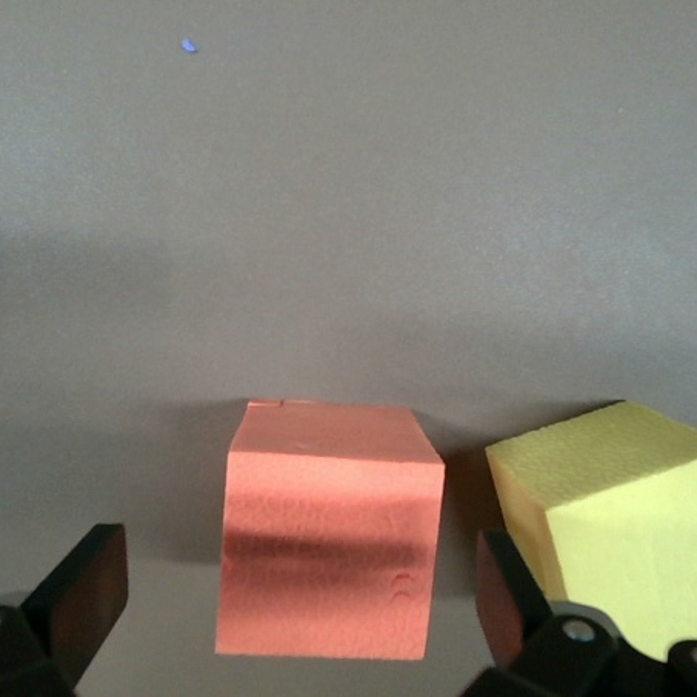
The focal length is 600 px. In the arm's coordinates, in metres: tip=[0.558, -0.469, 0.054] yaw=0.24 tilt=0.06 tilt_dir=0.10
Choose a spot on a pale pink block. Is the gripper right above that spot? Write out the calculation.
Pale pink block: pixel (333, 485)
Where the gripper would land: (302, 559)
Offset right in the image: about 0.008 m
Offset up in the image: about 0.022 m
Image right, in the arm's axes = (cos(yaw), sin(yaw)) = (cos(0.24), sin(0.24)) = (0.971, 0.238)
Image up, in the arm's axes = (-sin(yaw), cos(yaw)) = (-0.238, 0.971)
Move = offset right * image right + offset up * image up = 0.008 * (0.971, 0.238) + 0.022 * (-0.238, 0.971) = (0.003, 0.023) m
Goal = tip + move = (0.558, -0.469) + (0.003, 0.023) = (0.561, -0.446) m
Distance to move = sqrt(0.003^2 + 0.023^2) = 0.023 m
Lined up (within 0.02 m)? 0.023 >= 0.02, so no
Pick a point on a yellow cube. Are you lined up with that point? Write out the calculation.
Yellow cube: pixel (623, 503)
Where the gripper would land: (302, 559)
Offset right in the image: about 0.091 m
Offset up in the image: about 0.012 m
Image right, in the arm's axes = (cos(yaw), sin(yaw)) = (cos(0.24), sin(0.24)) = (0.971, 0.238)
Image up, in the arm's axes = (-sin(yaw), cos(yaw)) = (-0.238, 0.971)
Move = offset right * image right + offset up * image up = 0.091 * (0.971, 0.238) + 0.012 * (-0.238, 0.971) = (0.086, 0.033) m
Goal = tip + move = (0.558, -0.469) + (0.086, 0.033) = (0.644, -0.436) m
Distance to move = sqrt(0.086^2 + 0.033^2) = 0.092 m
Lined up (within 0.02 m)? 0.092 >= 0.02, so no
